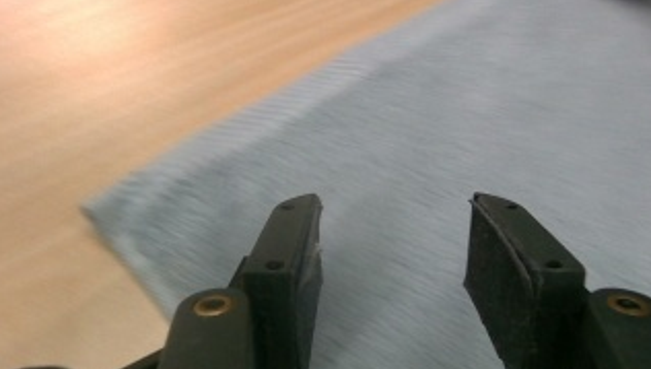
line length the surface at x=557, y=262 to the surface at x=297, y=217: 0.05 m
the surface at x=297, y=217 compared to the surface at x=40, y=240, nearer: the surface at x=297, y=217
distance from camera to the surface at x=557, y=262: 0.07 m
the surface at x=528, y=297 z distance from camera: 0.07 m
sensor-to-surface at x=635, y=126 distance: 0.21 m
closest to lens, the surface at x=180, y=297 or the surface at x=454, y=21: the surface at x=180, y=297
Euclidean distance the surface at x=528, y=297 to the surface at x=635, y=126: 0.19 m
